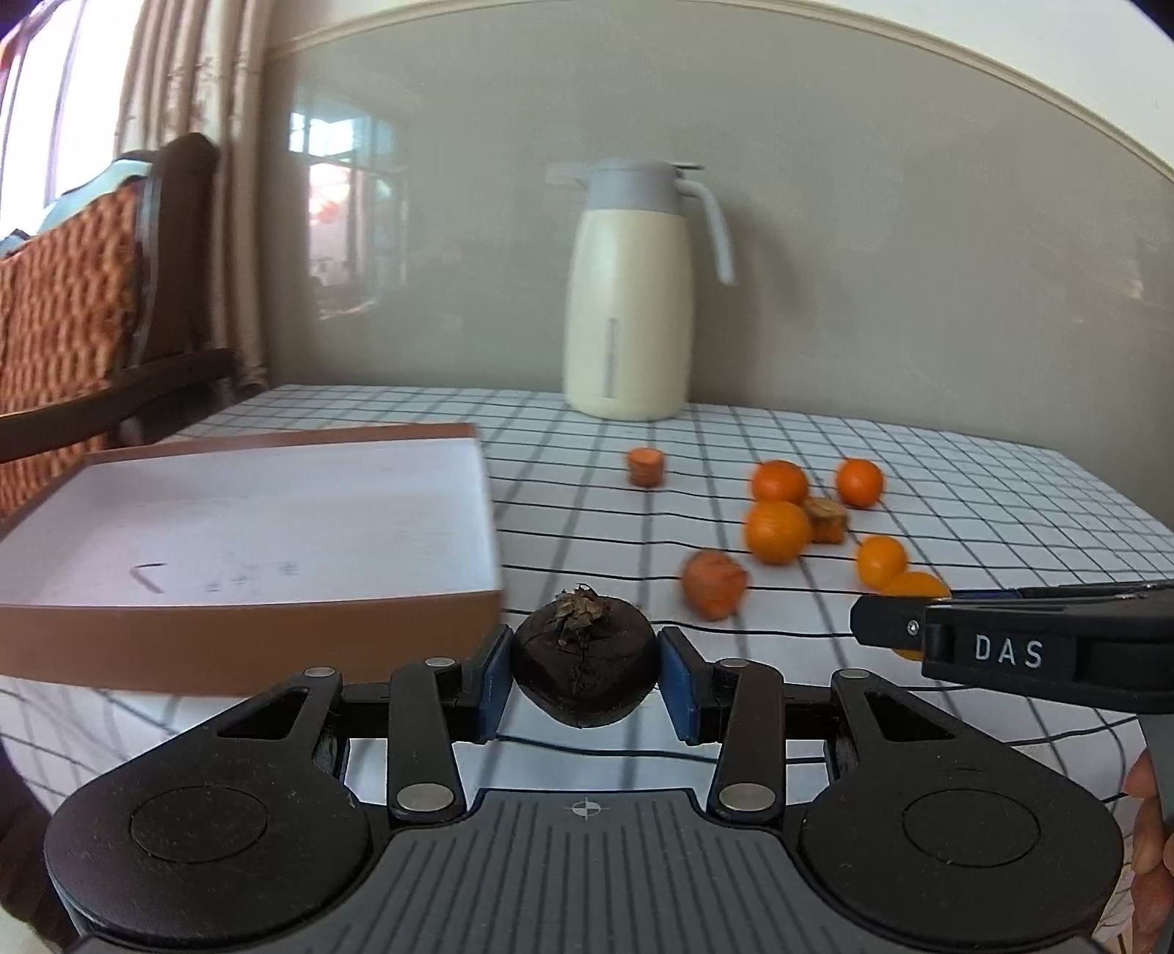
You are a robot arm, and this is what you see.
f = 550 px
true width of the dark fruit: 36 mm.
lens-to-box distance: 169 mm.
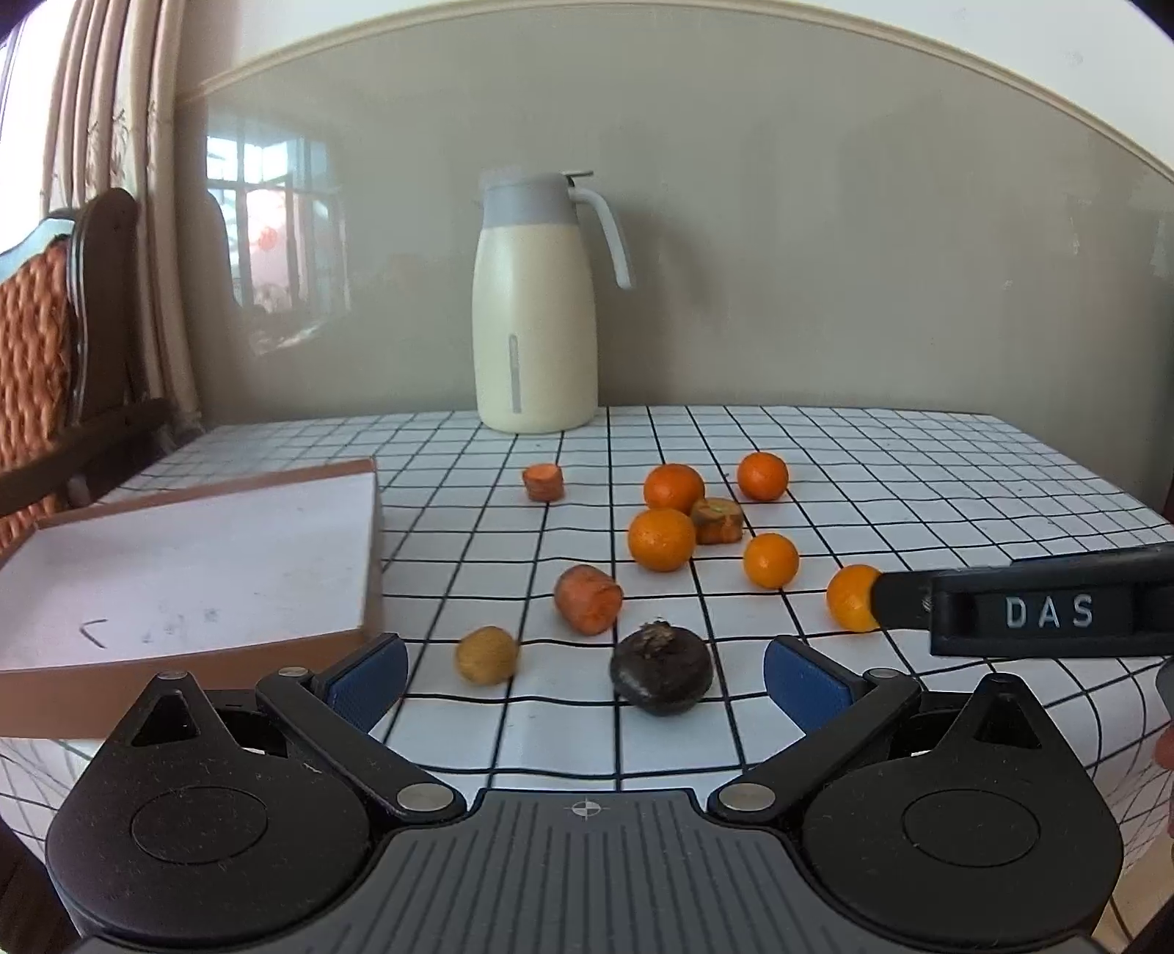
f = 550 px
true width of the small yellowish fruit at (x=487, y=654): 28 mm.
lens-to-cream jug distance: 510 mm.
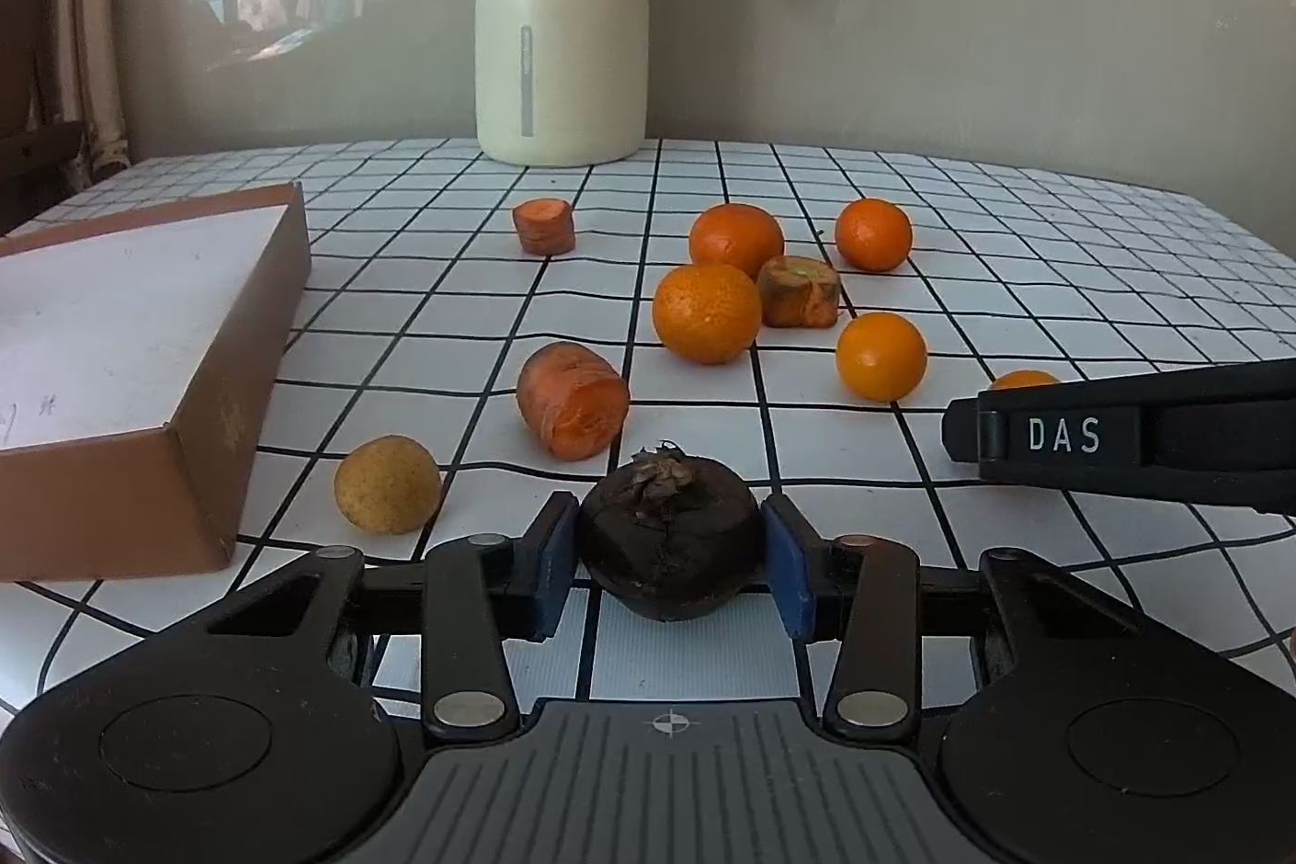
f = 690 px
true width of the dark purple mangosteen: 36 mm.
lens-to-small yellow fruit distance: 158 mm.
